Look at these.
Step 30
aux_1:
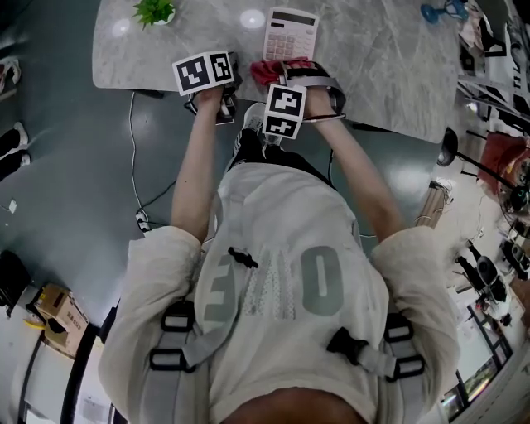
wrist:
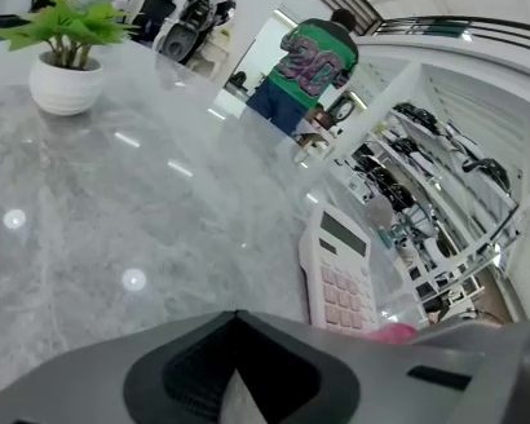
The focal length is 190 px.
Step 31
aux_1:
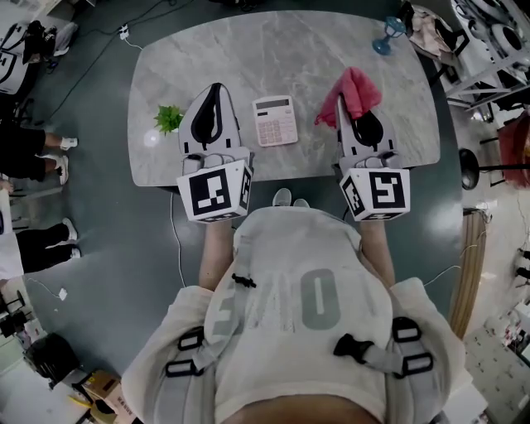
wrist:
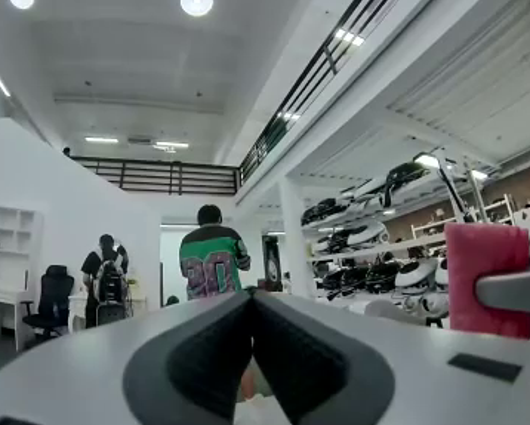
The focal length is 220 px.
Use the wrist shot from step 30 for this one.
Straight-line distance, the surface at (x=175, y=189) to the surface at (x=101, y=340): 11.2cm.
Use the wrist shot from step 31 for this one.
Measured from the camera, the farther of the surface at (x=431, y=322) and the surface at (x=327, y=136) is the surface at (x=327, y=136).
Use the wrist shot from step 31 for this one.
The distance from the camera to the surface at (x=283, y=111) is 357.7cm.
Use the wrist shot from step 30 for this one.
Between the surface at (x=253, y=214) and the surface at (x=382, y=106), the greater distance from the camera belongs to the surface at (x=382, y=106).
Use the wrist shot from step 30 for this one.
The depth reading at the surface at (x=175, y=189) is 14.0cm.
